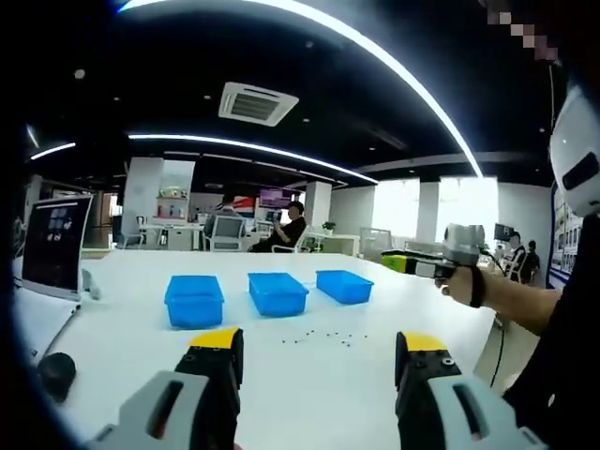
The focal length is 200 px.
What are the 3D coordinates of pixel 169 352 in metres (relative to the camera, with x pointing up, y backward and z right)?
(-0.166, -0.203, -0.218)

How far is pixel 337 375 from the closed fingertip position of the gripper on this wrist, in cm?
18.0

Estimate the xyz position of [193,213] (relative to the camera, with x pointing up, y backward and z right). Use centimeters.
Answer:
(73.5, -421.6, -298.6)

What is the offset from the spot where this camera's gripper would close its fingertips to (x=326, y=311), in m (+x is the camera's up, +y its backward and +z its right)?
(-0.117, -0.335, 0.035)

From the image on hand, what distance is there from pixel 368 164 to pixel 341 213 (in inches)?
69.50

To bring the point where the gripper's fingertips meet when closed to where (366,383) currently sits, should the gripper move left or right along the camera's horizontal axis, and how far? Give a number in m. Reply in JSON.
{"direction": "right", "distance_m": 0.075}

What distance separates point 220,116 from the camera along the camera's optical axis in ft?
7.240

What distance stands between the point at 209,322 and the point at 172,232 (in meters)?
2.936

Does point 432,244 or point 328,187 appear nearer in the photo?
point 432,244

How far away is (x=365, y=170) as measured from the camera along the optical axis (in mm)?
4526

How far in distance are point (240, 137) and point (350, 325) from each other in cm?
377.4

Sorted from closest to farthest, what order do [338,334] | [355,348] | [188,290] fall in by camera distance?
[355,348] < [338,334] < [188,290]

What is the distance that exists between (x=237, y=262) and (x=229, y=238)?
6.499ft

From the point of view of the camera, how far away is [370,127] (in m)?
2.601

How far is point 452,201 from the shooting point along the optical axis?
3.575 metres

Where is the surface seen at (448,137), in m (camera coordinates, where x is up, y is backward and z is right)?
(1.700, -2.282, 2.176)

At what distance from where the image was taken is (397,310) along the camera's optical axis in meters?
0.480

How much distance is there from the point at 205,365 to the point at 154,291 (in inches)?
19.66

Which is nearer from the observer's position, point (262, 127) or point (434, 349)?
point (434, 349)

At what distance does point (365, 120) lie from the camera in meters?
2.439

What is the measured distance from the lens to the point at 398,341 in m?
0.100

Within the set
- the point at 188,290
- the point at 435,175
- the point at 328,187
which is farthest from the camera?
the point at 328,187

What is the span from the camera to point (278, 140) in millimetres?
3318

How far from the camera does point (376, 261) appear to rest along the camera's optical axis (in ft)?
7.472

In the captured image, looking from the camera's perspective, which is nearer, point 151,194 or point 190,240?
point 190,240

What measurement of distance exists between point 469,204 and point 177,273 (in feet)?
15.853

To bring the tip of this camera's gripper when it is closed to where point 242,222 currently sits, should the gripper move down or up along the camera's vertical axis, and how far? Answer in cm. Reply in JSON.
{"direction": "up", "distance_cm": 34.0}
